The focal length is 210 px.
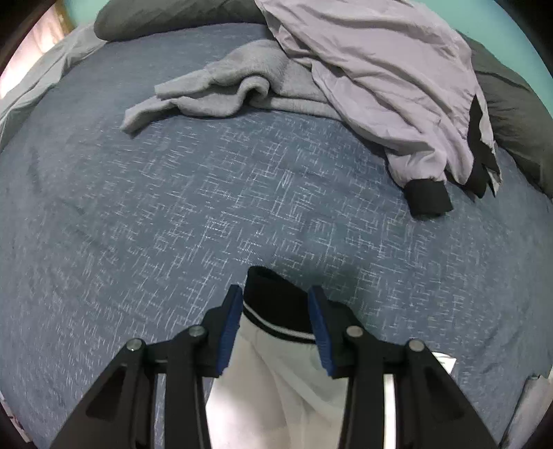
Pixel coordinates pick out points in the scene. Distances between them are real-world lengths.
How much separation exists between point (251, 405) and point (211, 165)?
20.7 centimetres

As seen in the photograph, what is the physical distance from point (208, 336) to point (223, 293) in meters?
0.08

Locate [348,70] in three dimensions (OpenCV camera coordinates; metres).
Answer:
(0.092, -0.214, 0.196)

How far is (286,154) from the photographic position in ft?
0.63

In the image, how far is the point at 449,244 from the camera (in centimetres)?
18.5

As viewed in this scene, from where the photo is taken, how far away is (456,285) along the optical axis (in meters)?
0.17

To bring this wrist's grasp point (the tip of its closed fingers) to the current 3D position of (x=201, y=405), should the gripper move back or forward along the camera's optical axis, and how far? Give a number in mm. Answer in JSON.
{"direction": "back", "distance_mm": 82}

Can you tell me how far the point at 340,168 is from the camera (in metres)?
0.20

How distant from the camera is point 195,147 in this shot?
0.18 meters

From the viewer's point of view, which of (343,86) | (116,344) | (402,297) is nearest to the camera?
(116,344)

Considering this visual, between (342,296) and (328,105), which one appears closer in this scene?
(342,296)

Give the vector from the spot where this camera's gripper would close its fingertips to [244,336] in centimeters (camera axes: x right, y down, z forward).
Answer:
(-2.4, 3.5, 1.2)

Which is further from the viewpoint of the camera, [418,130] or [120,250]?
[418,130]

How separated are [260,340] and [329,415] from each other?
0.09m

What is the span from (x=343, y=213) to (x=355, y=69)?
0.20 m

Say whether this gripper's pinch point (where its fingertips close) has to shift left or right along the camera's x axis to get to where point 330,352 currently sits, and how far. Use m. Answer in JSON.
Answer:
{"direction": "right", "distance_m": 0.020}

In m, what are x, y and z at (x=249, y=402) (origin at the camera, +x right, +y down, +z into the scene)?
(-0.021, 0.127, 0.127)

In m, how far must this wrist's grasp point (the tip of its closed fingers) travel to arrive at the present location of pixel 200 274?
0.06

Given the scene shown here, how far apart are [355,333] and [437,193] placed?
17.9 cm

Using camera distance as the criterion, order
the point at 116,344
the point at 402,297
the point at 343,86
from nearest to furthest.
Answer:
the point at 116,344, the point at 402,297, the point at 343,86

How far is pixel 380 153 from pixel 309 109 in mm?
97

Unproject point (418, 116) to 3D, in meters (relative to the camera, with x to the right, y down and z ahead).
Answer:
(0.172, -0.147, 0.183)

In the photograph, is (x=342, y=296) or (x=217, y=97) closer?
(x=342, y=296)

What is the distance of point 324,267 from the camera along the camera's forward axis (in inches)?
6.52

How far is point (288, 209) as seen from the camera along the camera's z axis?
177 mm

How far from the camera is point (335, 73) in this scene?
211 millimetres

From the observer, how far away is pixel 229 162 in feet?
0.60
